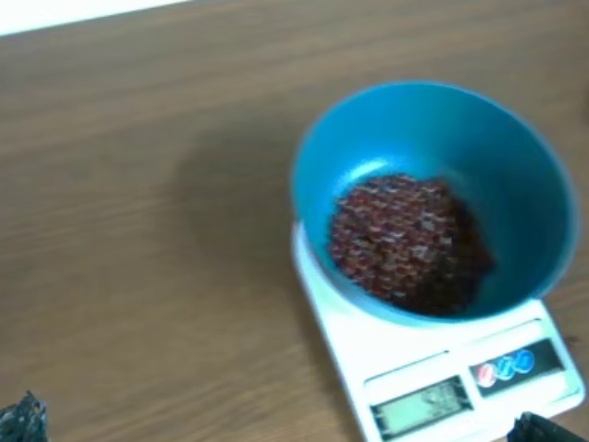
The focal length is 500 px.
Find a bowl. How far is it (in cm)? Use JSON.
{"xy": [424, 130], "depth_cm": 35.7}
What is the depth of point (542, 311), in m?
0.352
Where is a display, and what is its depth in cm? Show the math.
Pixel: (408, 413)
Edge pixels: (379, 424), (465, 392)
Apparent span = √((465 − 379)² + (424 − 392)²) = 92 px
Real span ≈ 6.2 cm
Distance = focal length × real span / apparent span = 500 × 6.2 / 92 = 33.7 cm
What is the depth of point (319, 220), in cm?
34.5
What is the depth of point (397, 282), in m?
0.333
